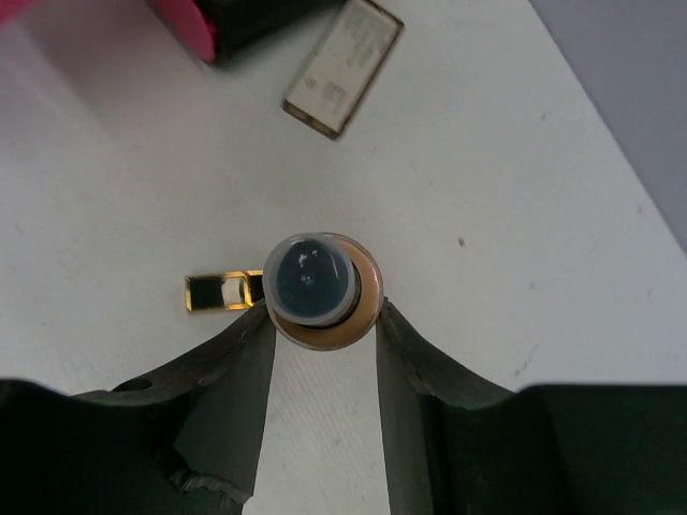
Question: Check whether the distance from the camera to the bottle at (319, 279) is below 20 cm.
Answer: Yes

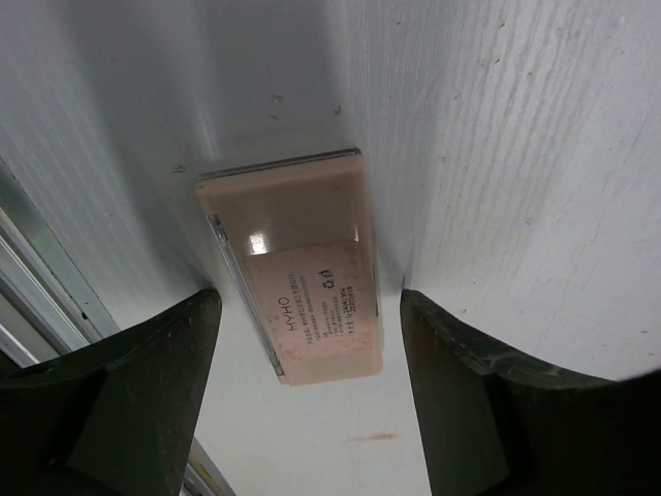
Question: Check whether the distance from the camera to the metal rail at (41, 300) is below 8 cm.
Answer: No

